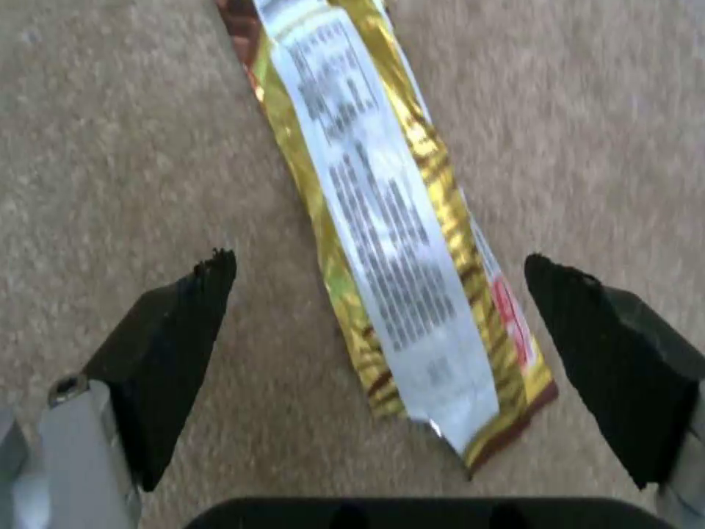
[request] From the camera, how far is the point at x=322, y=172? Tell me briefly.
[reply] 135mm, roughly.
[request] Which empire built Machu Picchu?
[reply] The Inca Empire
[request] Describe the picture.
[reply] A shiny packet with a printed white panel lies between the dark fingers of a gripper, seen from above.
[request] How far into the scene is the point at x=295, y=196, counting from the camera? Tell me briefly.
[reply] Roughly 145mm.
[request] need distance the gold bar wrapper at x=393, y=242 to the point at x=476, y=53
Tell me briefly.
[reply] Around 97mm, point to point.
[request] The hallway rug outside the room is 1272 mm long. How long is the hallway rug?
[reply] The hallway rug is 1272 mm long.
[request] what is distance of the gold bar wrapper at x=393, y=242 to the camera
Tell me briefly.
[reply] Looks like 131mm.
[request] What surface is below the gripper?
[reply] It is a beige-brown, carpet-like surface.
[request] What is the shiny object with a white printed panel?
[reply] It looks like a food wrapper or packet.
